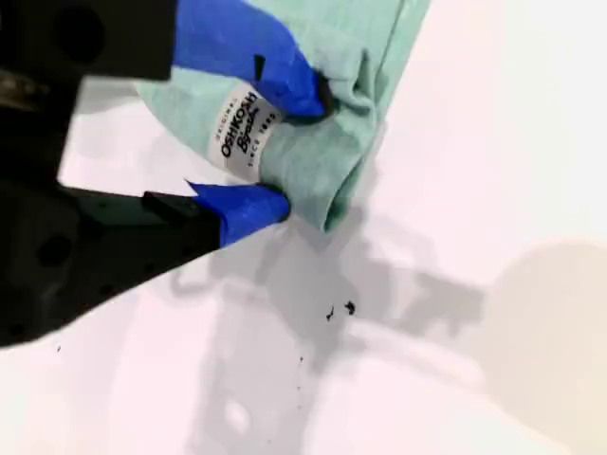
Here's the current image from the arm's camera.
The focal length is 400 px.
pixel (540, 84) depth = 99 mm.
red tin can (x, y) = No red tin can in this image.
the sewn white label camera distance = 137 mm.
